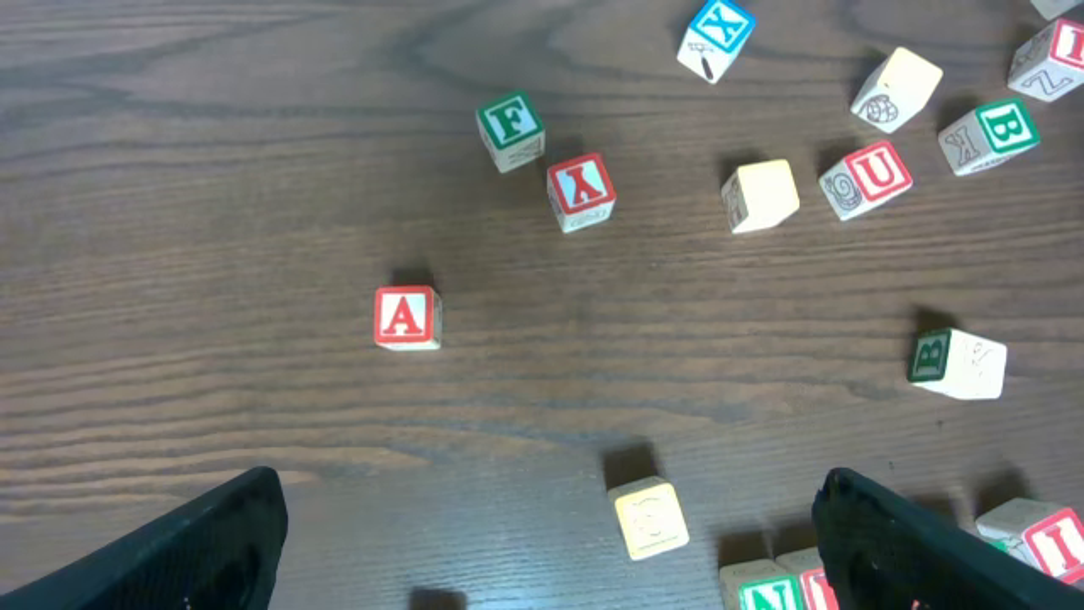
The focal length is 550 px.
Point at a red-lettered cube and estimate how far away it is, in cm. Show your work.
Location: (409, 316)
Edge pixels: (375, 318), (441, 318)
Apparent size = 441 − 375 = 66 px
True size ≈ 3.4 cm
Distance from the camera = focal length × true size ÷ apparent size = 550 × 3.4 ÷ 66 = 28.3 cm
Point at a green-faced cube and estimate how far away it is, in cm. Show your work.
Location: (510, 124)
Edge pixels: (496, 100), (527, 162)
Apparent size = √((527 − 496)² + (162 − 100)²) = 69 px
True size ≈ 3.9 cm
Distance from the camera = focal length × true size ÷ apparent size = 550 × 3.9 ÷ 69 = 31.1 cm
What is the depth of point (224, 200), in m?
0.330
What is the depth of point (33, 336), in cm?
31.4
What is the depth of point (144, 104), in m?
0.341
